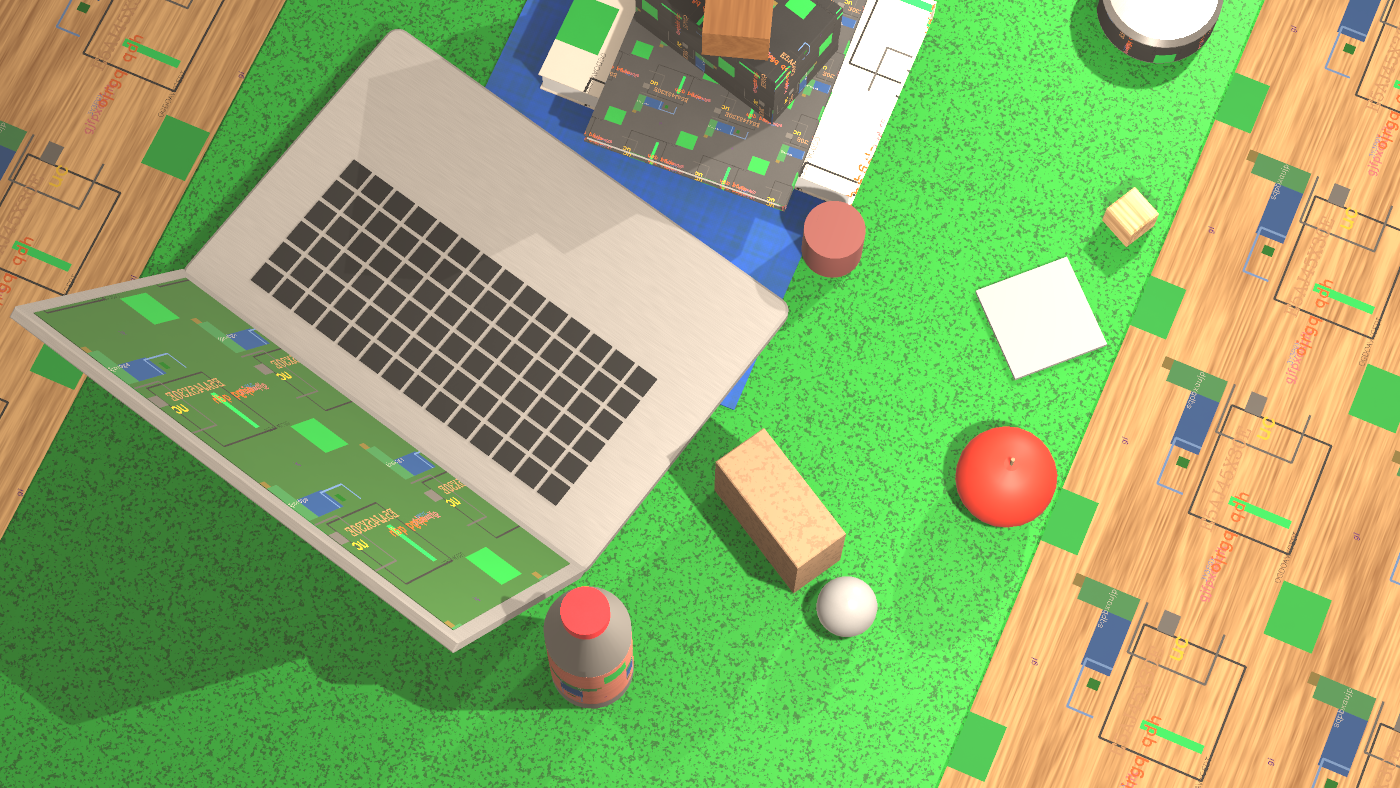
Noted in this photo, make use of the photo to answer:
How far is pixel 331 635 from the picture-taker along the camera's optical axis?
75.38 inches

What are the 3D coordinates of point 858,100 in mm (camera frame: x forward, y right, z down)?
(2006, 109, -202)

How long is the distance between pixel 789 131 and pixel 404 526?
1.305 ft

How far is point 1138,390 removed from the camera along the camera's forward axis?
2770 millimetres

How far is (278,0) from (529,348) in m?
1.036

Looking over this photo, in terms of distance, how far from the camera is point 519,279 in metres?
1.978

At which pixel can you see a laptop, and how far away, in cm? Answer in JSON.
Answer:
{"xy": [431, 345], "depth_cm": 196.4}

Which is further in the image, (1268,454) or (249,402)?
(1268,454)

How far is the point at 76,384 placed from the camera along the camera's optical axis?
276.2 cm

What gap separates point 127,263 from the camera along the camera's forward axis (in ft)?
9.186

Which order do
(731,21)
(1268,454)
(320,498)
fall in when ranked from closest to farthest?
(320,498) < (731,21) < (1268,454)

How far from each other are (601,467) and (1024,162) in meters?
0.368

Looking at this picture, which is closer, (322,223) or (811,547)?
(811,547)

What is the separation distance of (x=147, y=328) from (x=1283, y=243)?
4.364 ft

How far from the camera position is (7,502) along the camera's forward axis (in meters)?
2.727

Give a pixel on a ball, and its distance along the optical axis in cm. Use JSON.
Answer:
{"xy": [846, 606], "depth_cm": 188.3}

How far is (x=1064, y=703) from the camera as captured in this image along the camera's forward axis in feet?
8.784

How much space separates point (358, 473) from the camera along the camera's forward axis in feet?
6.059

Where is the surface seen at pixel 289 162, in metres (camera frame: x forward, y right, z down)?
(2.003, -0.283, -0.159)
